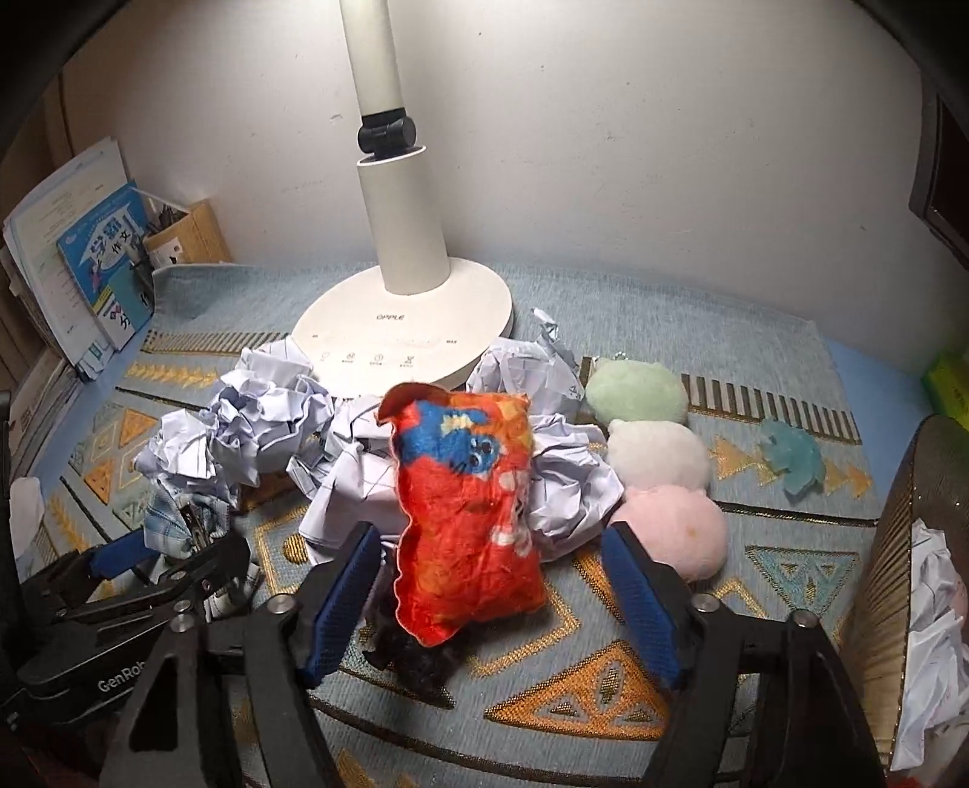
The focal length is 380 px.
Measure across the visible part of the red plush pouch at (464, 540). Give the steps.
Physical span ≈ 7.5 cm
Edge pixels: (452, 391), (472, 622)
Span in the image = √((472 − 452)² + (622 − 391)²) = 232 px
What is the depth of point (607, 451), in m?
0.147
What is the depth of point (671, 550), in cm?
11.5
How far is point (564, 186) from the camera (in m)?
0.220
